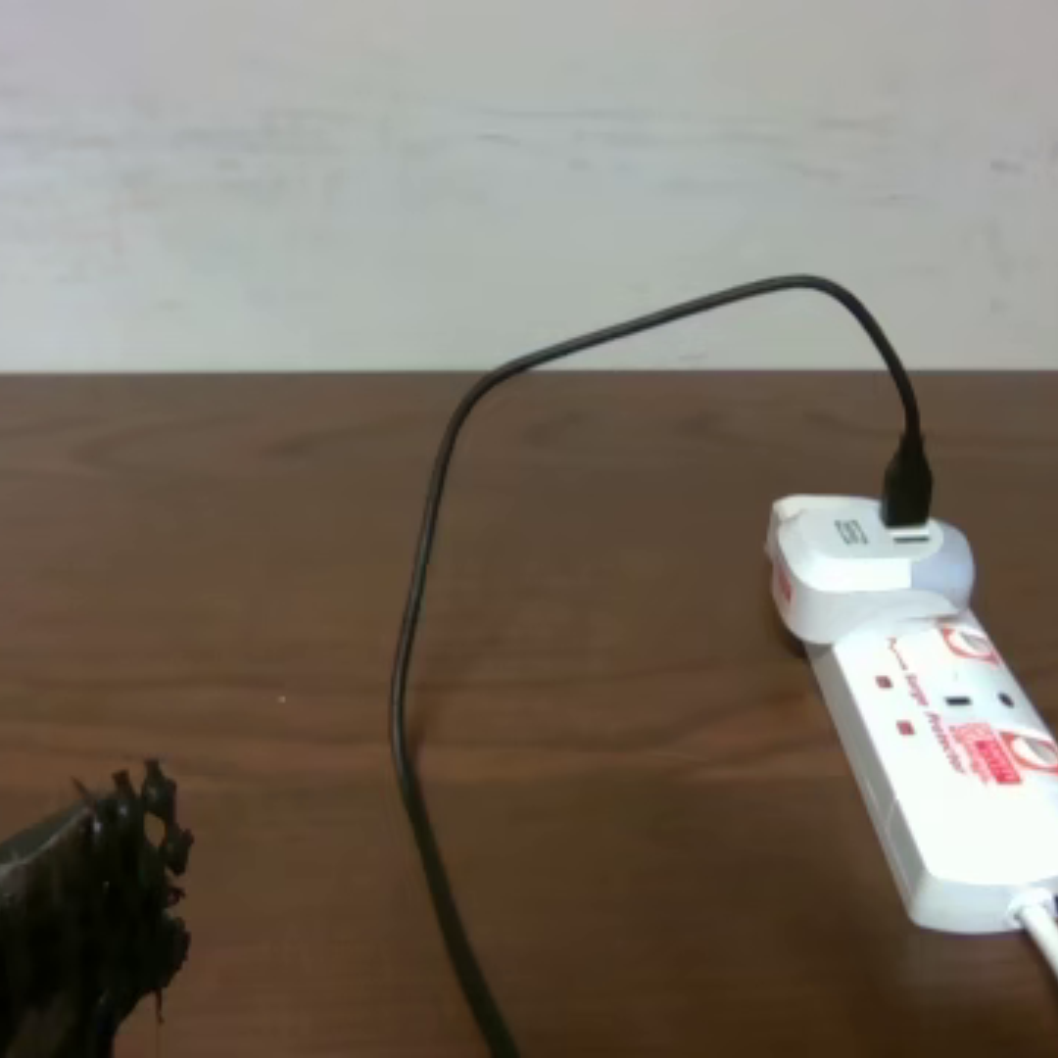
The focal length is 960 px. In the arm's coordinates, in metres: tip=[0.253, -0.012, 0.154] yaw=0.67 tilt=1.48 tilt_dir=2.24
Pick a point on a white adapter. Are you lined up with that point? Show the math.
White adapter: pixel (977, 797)
Where the gripper would land if lowered vertically: below the picture
Offset right in the picture ≈ 0.111 m
Offset up in the picture ≈ 0.142 m
Picture right, in the arm's axes = (cos(yaw), sin(yaw)) = (cos(0.67), sin(0.67)) = (0.784, 0.621)
Picture up, in the arm's axes = (-sin(yaw), cos(yaw)) = (-0.621, 0.784)
Move = offset right × picture right + offset up × picture up = 0.111 × (0.784, 0.621) + 0.142 × (-0.621, 0.784) = (-0.001, 0.180) m
New position = tip + move = (0.253, -0.012) + (-0.001, 0.180) = (0.252, 0.168) m
Distance to move = √((-0.001)² + 0.180²) = 0.180 m
Lined up (within 0.02 m)? 0.180 ≥ 0.02, so no
